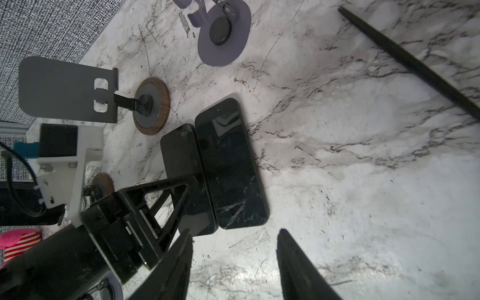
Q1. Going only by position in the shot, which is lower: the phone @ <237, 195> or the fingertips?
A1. The fingertips.

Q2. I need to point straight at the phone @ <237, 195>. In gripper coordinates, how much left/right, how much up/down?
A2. Right: 0.8 cm, down: 5.6 cm.

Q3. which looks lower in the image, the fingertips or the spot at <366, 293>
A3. The spot at <366, 293>.

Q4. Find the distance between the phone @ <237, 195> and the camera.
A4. 20.3 cm.

